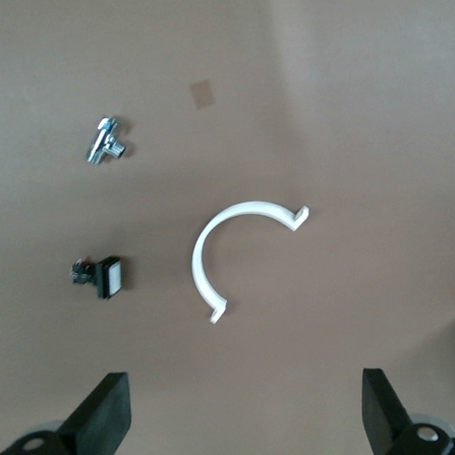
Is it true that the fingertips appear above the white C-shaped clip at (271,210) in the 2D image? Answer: No.
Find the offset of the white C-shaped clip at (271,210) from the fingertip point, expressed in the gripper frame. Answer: 0.3 in to the right, 2.2 in up and 13.7 in forward, gripper frame.
